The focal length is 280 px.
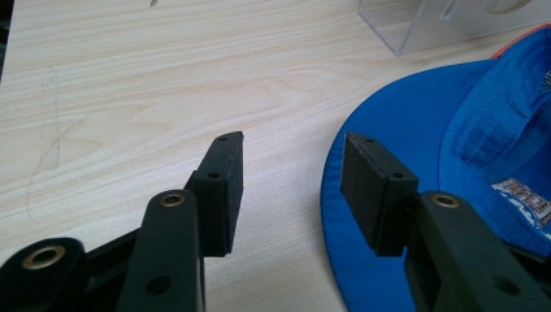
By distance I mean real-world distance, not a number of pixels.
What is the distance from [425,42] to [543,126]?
0.324 feet

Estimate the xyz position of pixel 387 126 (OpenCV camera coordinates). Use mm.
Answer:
(59, -16, 148)

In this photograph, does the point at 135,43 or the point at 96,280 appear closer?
the point at 96,280

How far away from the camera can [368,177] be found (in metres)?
0.088

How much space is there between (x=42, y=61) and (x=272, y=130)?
0.582ft

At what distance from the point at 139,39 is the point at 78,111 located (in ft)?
0.252

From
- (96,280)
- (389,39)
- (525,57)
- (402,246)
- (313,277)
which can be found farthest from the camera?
(389,39)

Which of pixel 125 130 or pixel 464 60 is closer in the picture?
pixel 125 130

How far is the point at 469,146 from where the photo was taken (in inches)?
6.04

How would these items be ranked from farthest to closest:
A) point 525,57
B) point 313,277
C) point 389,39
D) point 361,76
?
point 389,39, point 361,76, point 525,57, point 313,277

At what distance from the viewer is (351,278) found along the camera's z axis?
132mm

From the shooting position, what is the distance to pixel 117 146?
169 mm

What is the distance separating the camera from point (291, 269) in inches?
5.41

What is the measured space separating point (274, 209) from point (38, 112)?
16.5cm

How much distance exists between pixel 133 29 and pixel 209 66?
3.12 inches

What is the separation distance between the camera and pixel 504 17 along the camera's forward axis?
22.9 cm

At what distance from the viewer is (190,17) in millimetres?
240

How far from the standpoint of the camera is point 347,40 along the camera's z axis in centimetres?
23.3

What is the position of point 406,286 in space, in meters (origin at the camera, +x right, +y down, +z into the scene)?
(0.060, 0.060, 0.129)

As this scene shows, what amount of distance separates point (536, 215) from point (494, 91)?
71 mm

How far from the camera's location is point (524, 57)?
160 mm

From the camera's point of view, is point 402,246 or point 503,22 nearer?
point 402,246

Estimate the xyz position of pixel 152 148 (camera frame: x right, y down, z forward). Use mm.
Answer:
(-74, -4, 169)
